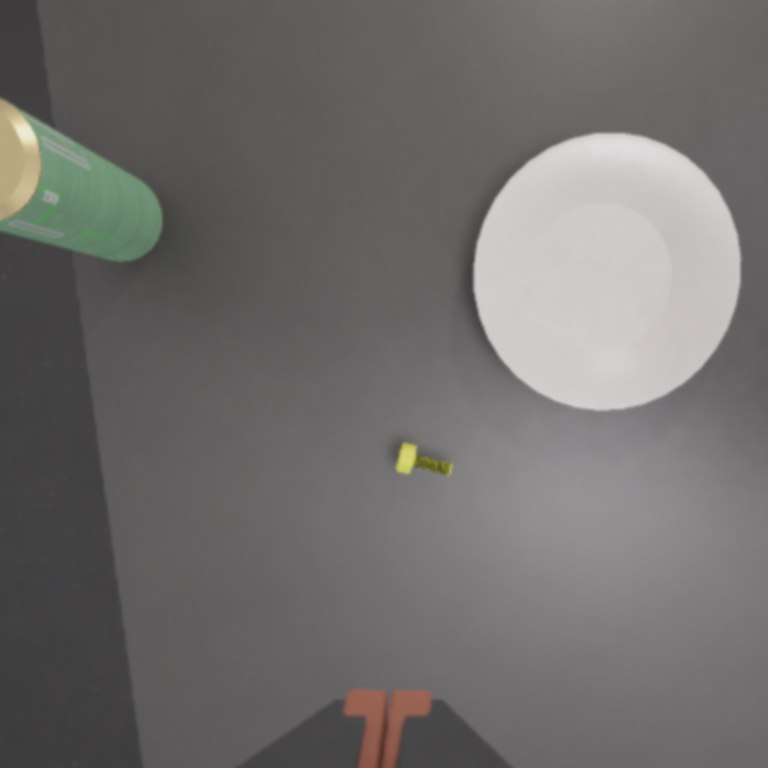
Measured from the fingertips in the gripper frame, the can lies 16 cm to the left, 14 cm up and 17 cm forward.
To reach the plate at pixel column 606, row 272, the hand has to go right.
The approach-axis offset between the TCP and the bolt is 30 cm.
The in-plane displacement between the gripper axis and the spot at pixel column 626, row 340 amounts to 13 cm to the right and 7 cm up.
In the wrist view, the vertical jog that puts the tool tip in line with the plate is 12 cm up.
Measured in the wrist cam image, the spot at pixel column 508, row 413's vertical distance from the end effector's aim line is 2 cm up.
